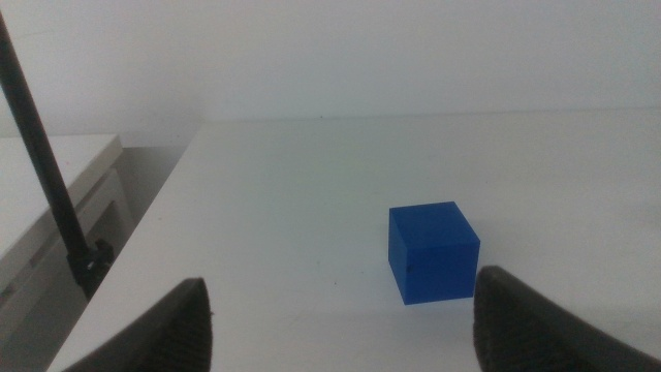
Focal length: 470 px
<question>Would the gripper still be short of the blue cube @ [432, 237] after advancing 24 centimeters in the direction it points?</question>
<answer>no</answer>
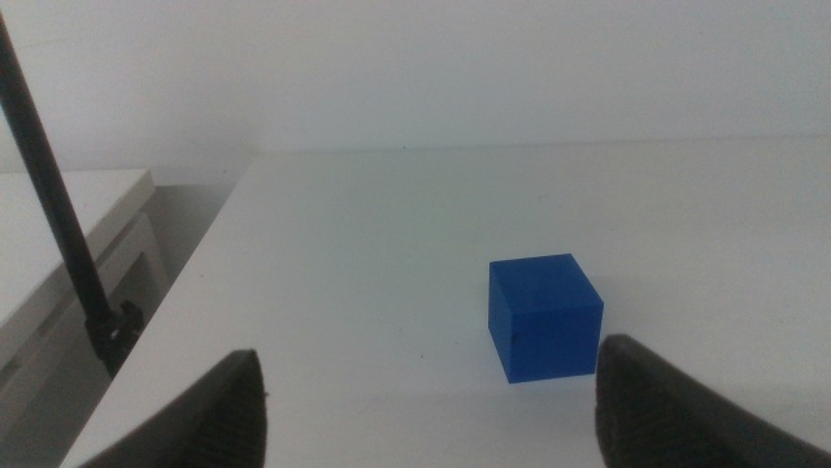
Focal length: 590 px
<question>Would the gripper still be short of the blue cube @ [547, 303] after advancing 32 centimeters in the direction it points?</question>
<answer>no</answer>
